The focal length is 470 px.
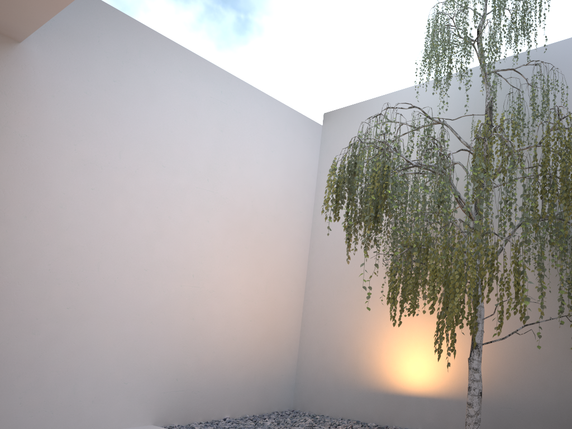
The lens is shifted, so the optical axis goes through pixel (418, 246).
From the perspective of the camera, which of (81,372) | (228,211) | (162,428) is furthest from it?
(228,211)

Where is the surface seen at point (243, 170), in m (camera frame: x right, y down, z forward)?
(-1.73, -0.74, 4.60)

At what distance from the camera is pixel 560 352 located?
3.58 meters

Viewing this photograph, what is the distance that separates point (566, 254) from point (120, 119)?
142 inches

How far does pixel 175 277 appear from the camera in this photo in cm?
397

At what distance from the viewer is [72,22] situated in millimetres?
3431

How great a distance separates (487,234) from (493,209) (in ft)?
5.76

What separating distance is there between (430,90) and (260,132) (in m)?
1.79

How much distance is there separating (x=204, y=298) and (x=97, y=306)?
2.80 ft

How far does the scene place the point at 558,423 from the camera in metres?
3.49

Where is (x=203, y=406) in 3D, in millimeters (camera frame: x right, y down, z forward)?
(-1854, 1403, 4116)

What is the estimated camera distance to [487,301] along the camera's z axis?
251 cm

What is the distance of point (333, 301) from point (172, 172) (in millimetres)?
1958

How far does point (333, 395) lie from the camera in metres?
4.69

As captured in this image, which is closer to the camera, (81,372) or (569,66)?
(81,372)

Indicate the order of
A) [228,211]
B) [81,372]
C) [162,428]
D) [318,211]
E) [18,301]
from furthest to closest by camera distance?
[318,211]
[228,211]
[162,428]
[81,372]
[18,301]

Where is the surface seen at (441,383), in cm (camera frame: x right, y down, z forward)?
(22, 119, 407)

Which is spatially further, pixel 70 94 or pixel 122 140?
pixel 122 140

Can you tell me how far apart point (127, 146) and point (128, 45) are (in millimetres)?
820

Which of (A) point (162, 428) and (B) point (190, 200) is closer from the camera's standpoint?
(A) point (162, 428)

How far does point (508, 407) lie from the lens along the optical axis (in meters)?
3.72

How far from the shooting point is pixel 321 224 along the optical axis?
5.26 m

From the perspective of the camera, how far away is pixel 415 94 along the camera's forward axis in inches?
192
